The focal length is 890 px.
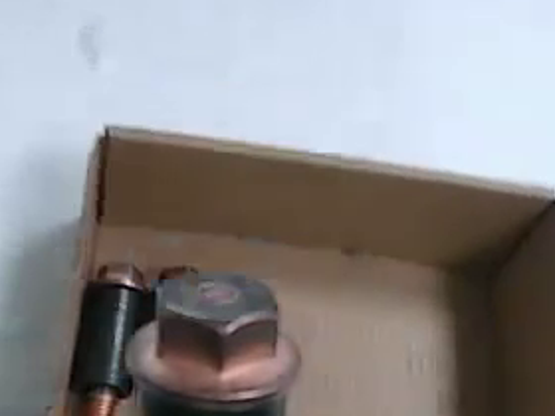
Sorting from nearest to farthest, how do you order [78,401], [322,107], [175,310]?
1. [175,310]
2. [78,401]
3. [322,107]

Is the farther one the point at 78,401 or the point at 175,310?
the point at 78,401

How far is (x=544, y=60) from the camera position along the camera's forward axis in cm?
42.4

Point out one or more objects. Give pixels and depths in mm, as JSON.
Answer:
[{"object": "cardboard box", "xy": [318, 167], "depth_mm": 292}, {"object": "sleeved bolt", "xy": [209, 355], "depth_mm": 108}]

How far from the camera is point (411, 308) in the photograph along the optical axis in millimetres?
327

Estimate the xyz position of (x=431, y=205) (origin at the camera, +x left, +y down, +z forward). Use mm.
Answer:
(-52, -1, 308)

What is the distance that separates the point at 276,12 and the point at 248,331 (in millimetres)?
314

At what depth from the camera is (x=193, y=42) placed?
1.264 ft

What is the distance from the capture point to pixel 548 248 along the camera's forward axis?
0.30 metres

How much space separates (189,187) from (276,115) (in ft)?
0.27

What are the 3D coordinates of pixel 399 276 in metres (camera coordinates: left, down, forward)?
(-0.045, 0.026, 0.334)

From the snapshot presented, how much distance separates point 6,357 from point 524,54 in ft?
0.88

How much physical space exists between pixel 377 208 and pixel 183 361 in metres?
0.21

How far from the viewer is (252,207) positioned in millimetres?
311

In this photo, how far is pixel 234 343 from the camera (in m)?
0.11

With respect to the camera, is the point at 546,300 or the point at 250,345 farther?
the point at 546,300

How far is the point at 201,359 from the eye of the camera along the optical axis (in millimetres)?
108

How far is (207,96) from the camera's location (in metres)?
0.37
